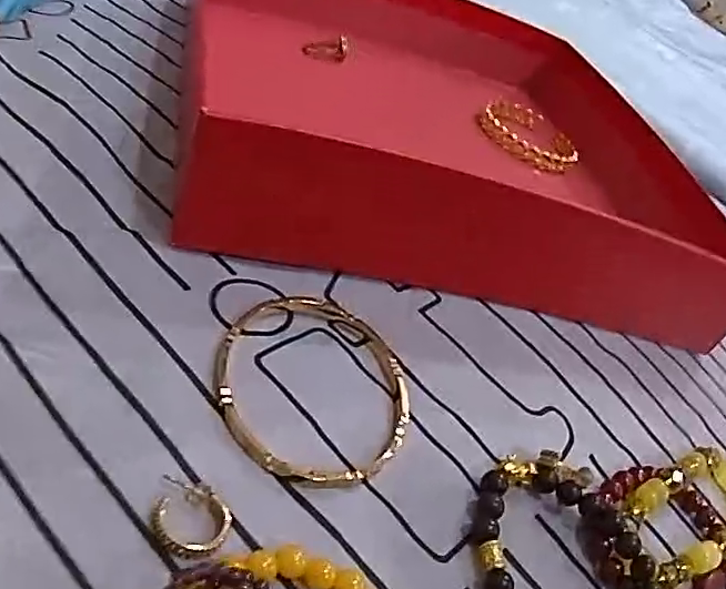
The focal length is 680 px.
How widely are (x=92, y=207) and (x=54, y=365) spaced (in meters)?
0.067

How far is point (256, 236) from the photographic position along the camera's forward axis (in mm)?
209

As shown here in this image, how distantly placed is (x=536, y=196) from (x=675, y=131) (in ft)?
1.057

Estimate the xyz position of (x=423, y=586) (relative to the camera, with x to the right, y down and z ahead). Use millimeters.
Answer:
(16, 70, 156)

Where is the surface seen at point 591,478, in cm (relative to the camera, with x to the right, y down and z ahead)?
(6.8, 5.0, 18.7)

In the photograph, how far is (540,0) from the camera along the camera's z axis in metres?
0.577

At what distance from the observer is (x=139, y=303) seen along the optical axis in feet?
0.608

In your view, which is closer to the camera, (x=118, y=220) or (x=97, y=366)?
(x=97, y=366)

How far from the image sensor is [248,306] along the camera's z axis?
20.1cm

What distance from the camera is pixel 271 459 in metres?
0.163

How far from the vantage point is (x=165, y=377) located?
0.171 m

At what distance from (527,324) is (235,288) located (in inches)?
4.26

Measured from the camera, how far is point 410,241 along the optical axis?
0.721ft

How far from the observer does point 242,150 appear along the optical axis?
0.185m

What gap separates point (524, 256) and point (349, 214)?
6.4cm

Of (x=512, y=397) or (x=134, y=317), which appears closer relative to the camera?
(x=134, y=317)

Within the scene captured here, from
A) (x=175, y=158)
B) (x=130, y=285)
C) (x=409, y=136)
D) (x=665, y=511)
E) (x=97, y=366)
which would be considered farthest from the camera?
(x=409, y=136)
